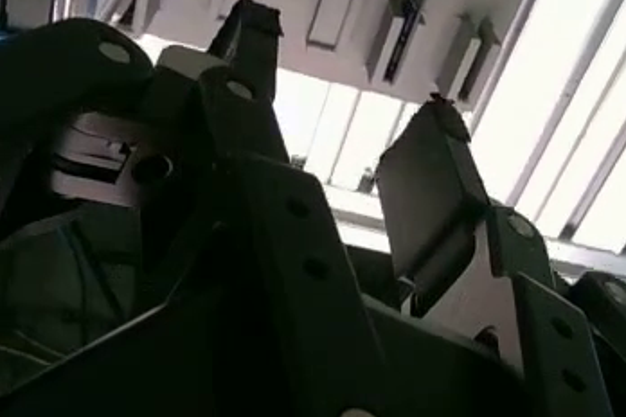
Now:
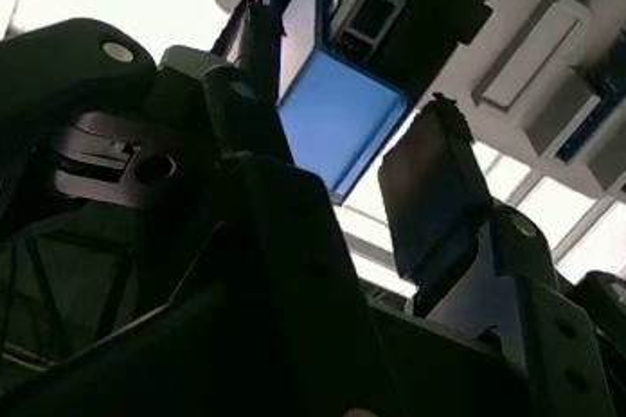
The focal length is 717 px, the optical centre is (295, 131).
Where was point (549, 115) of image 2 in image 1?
[377, 45]
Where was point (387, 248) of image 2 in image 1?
hidden
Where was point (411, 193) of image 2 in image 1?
on the gripper
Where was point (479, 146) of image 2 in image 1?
[336, 86]
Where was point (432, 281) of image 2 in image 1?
on the gripper
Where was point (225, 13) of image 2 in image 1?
hidden
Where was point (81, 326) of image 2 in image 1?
hidden
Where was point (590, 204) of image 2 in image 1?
hidden
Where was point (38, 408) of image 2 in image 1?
on the gripper
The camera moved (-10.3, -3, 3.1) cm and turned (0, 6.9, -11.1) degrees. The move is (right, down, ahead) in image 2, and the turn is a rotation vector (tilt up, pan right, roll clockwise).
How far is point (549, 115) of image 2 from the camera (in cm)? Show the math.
Same point in image 1: (377, 45)
Lens distortion: small
With the camera's turn undone = (377, 45) rotated by (0, -6.9, 11.1) degrees = (306, 55)
Shift in x = 306 - 549 = -243 px
Pixels from centre = 306 - 295 = 11 px
Depth = (focal length * move right - pixels from centre * move ahead) / shift = (717 * (-10.3) - 11 * 3.1) / (-243) = (-7385.1 - 34.1) / (-243) = -7419.2 / (-243) = 30.5 cm
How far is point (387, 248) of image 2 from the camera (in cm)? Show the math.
Same point in image 1: hidden, so can't triangulate
Depth ≈ 36.4 cm
